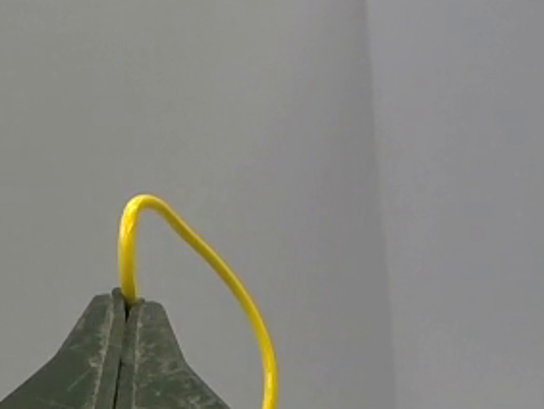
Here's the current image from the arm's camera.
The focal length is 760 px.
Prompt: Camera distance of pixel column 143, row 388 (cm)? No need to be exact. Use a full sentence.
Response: Seen from the camera, pixel column 143, row 388 lies at a depth of 9 cm.

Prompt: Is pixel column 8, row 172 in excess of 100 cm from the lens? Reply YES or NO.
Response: NO

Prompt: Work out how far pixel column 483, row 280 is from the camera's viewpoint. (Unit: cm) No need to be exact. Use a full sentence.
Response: The z-distance from the camera to pixel column 483, row 280 is 94 cm.

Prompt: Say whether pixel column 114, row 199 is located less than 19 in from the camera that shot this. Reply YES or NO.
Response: NO

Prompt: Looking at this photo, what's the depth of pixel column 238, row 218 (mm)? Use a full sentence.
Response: From where the picture was taken, pixel column 238, row 218 is about 867 mm away.

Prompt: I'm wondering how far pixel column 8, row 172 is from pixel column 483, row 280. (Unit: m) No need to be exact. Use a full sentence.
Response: A straight line from pixel column 483, row 280 to pixel column 8, row 172 would be 0.57 m long.

